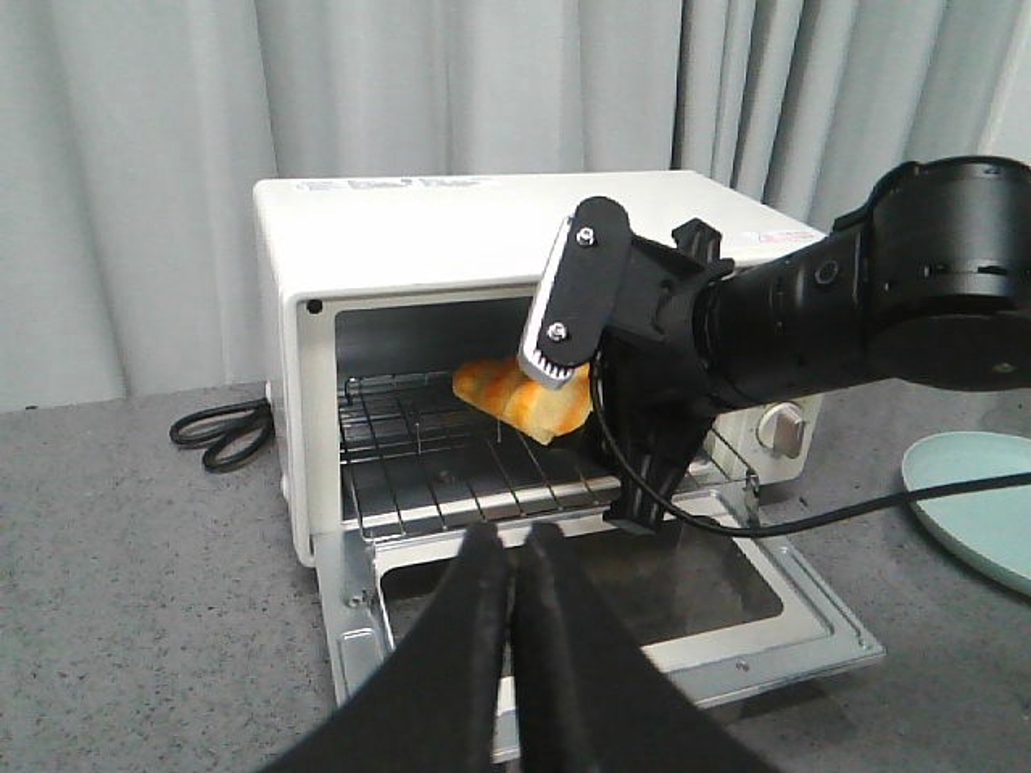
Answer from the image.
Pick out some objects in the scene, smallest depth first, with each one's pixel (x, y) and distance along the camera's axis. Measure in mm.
1. white toaster oven: [376, 290], 407 mm
2. light green plate: [988, 530], 583 mm
3. black coiled cable: [231, 435], 615 mm

